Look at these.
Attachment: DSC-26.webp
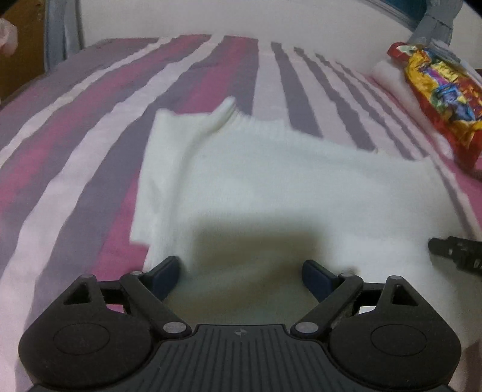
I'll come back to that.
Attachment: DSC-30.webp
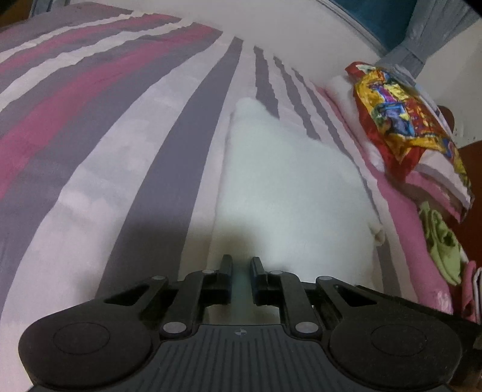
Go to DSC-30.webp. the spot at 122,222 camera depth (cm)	13.0
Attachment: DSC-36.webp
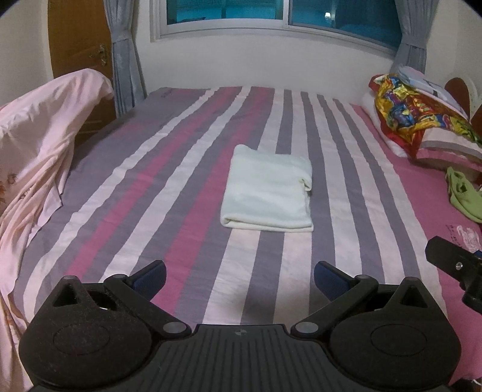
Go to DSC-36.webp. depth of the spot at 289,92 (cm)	119.6
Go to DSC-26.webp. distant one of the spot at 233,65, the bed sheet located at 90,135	spot at 233,65
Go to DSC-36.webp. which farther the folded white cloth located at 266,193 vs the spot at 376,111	spot at 376,111
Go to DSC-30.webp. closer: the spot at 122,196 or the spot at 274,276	spot at 274,276
